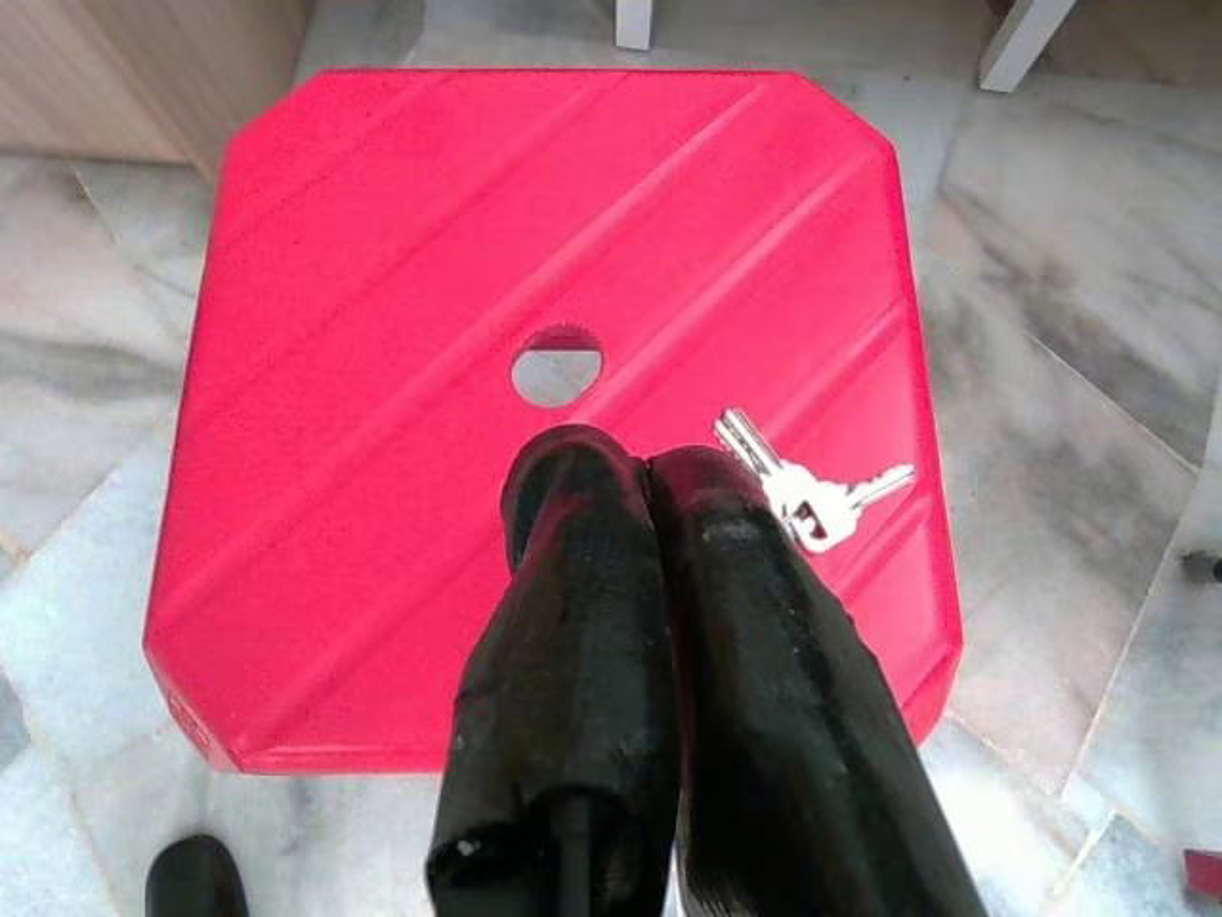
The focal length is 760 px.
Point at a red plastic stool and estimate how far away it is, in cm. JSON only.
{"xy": [422, 220], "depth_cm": 27.3}
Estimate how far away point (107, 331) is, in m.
0.74
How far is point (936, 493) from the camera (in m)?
0.25
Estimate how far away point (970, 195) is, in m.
0.79
